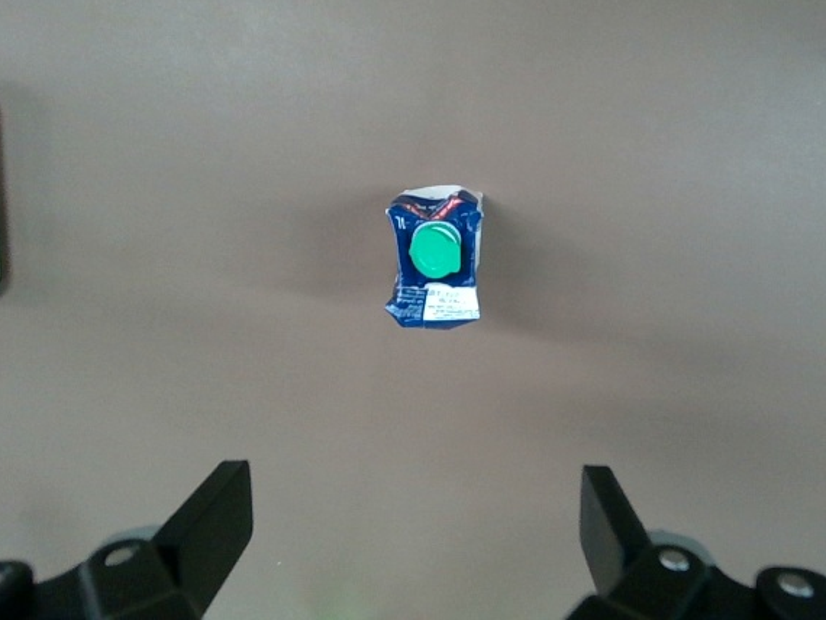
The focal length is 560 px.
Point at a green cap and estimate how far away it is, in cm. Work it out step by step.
Location: (434, 246)
Edges: (434, 222), (434, 278)
Size in the image = 278 - 222 = 56 px
Physical size ≈ 3.4 cm
Depth = focal length · physical size / size in the image = 560 · 3.4 / 56 = 34.0 cm
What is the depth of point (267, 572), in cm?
61.9
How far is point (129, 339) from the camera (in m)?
0.568
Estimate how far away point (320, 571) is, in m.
0.616
